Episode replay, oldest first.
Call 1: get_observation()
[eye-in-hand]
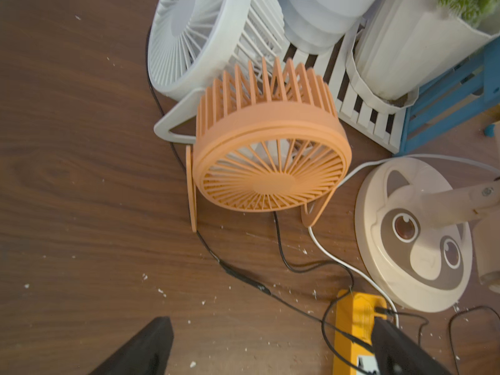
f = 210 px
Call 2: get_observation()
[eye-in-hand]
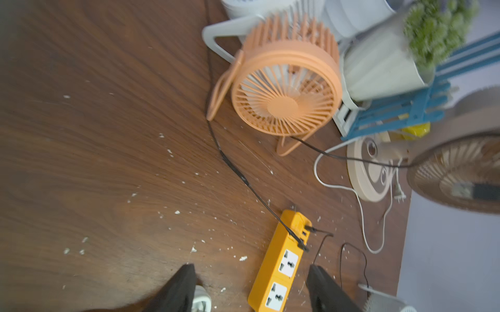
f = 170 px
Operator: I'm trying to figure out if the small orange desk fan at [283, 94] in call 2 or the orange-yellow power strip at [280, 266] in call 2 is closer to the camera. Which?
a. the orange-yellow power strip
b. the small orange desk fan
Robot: b
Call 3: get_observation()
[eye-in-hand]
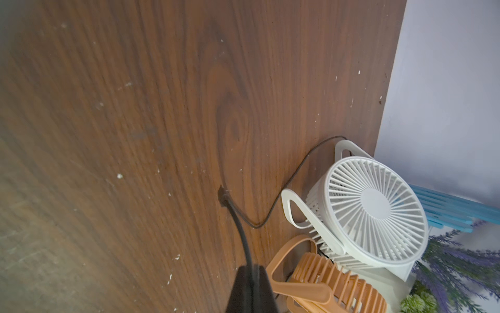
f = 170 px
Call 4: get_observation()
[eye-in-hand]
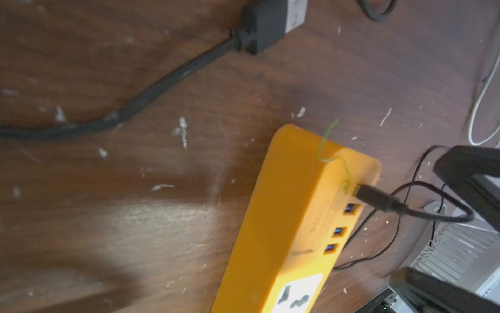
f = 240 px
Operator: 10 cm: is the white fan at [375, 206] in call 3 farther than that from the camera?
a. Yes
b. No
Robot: a
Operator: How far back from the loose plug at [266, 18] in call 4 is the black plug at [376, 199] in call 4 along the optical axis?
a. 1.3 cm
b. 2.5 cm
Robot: b
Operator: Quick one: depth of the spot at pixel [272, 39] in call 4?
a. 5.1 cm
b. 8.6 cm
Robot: b
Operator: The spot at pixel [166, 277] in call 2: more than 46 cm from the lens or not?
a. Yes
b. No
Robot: b
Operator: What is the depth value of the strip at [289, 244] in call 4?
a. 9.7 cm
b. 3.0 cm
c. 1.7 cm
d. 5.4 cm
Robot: a
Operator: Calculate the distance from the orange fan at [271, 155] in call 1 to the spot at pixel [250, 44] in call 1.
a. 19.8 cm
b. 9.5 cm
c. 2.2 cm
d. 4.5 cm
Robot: b
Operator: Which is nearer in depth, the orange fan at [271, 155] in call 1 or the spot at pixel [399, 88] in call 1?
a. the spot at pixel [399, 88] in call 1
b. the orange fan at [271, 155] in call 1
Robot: b
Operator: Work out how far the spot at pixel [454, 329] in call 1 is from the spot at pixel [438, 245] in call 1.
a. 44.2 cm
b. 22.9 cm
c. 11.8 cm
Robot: c
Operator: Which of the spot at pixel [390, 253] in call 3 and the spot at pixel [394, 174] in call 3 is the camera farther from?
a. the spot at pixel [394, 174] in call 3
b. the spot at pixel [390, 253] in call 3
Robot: a
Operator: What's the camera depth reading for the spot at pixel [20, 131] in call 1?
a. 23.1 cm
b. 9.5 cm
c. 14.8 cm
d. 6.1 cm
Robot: a
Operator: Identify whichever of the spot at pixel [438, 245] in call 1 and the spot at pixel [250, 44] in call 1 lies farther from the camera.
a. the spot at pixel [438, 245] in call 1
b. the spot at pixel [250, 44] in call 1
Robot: a
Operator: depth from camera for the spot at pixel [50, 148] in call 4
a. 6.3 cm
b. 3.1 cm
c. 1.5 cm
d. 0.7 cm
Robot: a
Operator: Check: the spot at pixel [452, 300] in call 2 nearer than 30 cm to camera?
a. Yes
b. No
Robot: b
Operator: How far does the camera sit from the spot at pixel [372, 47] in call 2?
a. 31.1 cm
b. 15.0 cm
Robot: a
